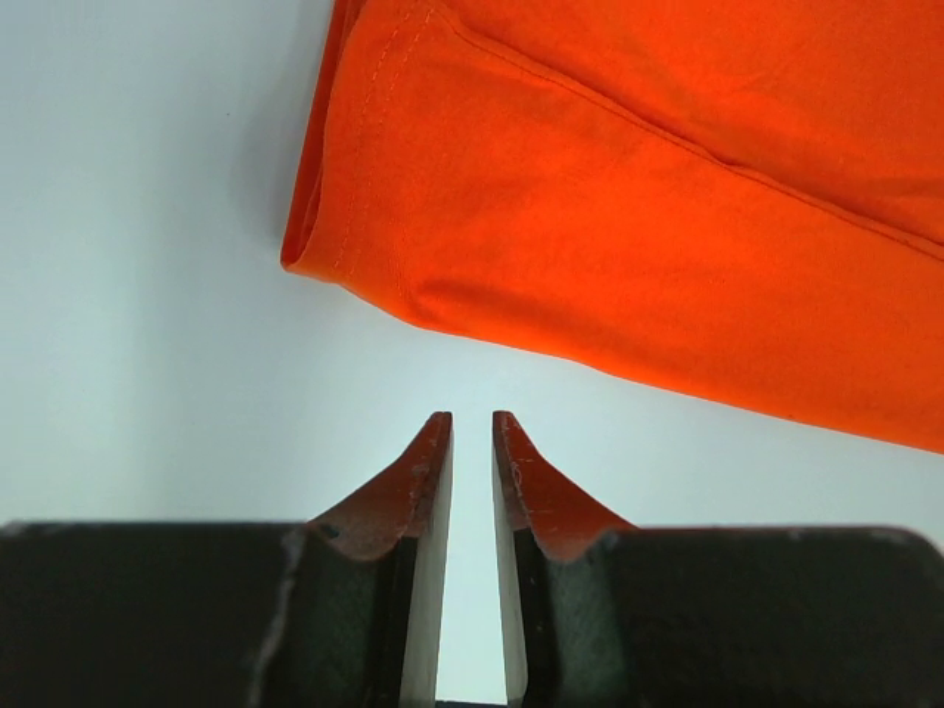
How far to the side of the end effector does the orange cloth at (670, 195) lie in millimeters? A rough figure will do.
67 to the right

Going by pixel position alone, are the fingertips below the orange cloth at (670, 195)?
yes

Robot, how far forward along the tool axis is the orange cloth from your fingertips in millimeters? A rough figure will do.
99

